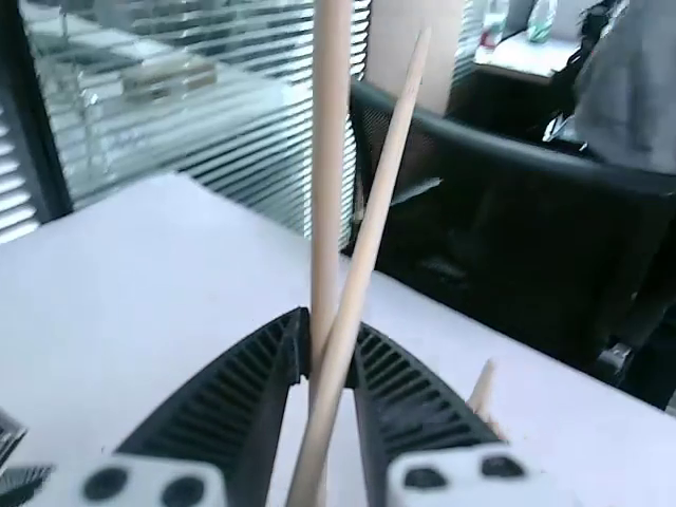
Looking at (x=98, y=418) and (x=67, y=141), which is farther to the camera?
(x=67, y=141)

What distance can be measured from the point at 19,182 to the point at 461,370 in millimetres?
632

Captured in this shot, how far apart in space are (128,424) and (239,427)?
16.05 inches

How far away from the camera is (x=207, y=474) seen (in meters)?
0.07

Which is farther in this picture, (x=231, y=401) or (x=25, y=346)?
(x=25, y=346)

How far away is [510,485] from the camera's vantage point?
72 mm

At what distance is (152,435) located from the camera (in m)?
0.09

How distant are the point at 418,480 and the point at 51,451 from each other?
444 mm

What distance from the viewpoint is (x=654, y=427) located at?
1.482ft

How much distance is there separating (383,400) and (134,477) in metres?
0.05

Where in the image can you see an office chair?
(496, 202)

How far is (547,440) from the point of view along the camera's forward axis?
43.8 cm

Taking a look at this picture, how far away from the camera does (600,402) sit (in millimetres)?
474

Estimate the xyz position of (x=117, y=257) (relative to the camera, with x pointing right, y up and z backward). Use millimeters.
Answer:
(-287, -15, -646)

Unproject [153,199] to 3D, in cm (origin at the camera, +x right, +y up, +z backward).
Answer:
(-28.5, 7.5, -77.0)

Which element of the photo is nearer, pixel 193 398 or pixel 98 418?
pixel 193 398

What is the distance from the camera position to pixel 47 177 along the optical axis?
69.1 cm

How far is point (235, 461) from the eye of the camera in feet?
0.27
